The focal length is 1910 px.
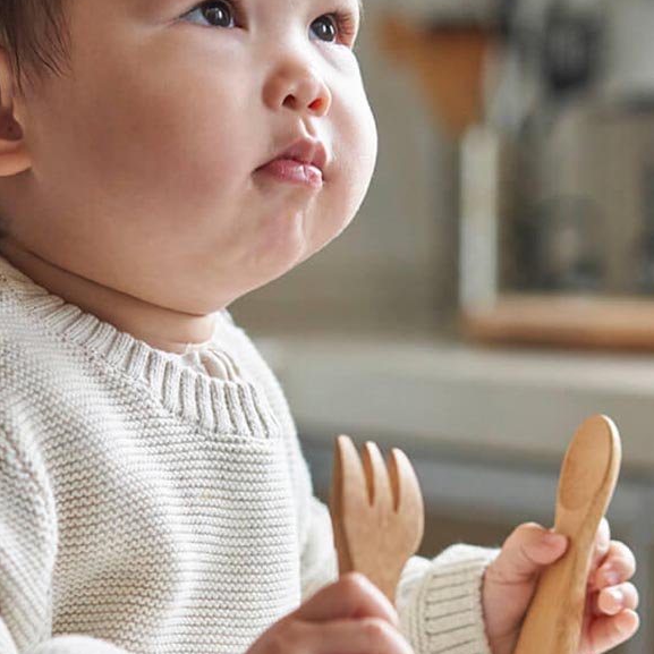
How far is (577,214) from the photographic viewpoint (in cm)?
242

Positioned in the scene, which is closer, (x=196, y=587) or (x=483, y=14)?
(x=196, y=587)

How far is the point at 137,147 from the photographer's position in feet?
2.42

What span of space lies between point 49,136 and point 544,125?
1.85 meters

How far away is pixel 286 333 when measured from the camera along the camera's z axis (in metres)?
2.34

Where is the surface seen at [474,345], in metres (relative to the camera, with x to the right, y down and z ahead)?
(0.17, 0.02, 2.20)

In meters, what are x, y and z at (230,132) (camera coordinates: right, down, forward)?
(-0.04, -0.07, 0.73)

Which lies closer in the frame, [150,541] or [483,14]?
[150,541]

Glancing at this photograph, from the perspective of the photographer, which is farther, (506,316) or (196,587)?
(506,316)

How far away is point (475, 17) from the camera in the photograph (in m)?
2.53

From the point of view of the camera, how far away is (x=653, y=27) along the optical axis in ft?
8.82

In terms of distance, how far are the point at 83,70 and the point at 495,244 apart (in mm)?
1779

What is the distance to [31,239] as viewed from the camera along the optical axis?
791 mm

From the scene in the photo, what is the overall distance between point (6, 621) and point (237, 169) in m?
0.19

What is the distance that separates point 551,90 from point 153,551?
6.91ft

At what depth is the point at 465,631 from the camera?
810 mm

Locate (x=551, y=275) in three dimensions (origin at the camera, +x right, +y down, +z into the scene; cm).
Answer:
(30, -7, 254)

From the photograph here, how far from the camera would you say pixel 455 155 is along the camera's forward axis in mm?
2918

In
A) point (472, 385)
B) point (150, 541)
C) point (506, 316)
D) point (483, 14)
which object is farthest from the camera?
point (483, 14)

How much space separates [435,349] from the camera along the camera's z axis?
212 cm

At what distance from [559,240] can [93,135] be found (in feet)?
5.88

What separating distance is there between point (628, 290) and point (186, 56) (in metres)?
1.69

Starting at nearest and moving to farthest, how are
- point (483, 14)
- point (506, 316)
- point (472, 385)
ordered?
point (472, 385), point (506, 316), point (483, 14)
